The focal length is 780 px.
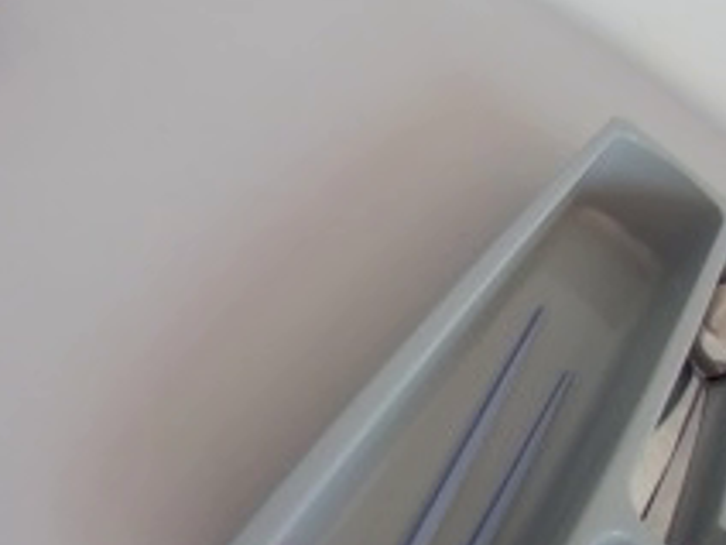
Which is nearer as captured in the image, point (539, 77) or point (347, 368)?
point (347, 368)

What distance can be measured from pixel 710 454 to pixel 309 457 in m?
0.21

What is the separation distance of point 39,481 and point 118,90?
0.21 m

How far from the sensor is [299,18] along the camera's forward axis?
481mm

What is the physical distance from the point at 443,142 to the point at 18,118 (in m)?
0.23

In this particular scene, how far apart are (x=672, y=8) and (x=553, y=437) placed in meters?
0.47

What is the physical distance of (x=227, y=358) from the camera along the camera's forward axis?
0.961 ft

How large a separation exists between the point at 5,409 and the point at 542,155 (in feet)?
1.15

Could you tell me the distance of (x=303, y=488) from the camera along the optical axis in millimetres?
222

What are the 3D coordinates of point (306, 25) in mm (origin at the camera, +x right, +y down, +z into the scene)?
(-39, -156, 478)

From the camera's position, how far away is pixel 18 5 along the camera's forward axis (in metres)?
0.40

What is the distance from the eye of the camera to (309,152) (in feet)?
1.29

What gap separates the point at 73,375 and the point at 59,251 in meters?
0.06

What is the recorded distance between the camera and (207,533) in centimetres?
24.3

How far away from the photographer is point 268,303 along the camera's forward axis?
318 millimetres

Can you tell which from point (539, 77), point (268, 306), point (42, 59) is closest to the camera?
point (268, 306)

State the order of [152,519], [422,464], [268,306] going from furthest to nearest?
[268,306], [422,464], [152,519]

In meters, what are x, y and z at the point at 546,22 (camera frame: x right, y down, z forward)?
(0.149, -0.217, 0.632)

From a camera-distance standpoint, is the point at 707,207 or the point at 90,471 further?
the point at 707,207

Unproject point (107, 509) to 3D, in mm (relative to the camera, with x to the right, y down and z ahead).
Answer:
(-85, 74, 236)

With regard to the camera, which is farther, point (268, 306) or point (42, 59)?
point (42, 59)

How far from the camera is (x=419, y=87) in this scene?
0.47 metres

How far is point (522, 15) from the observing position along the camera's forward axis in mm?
622
